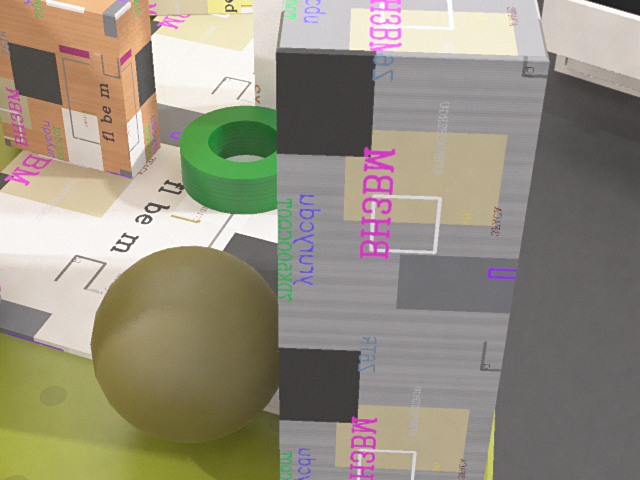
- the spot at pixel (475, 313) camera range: 29.8 cm
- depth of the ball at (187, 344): 37.2 cm
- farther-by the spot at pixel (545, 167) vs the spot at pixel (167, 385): 145.2 cm
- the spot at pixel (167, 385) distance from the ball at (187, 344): 1.5 cm
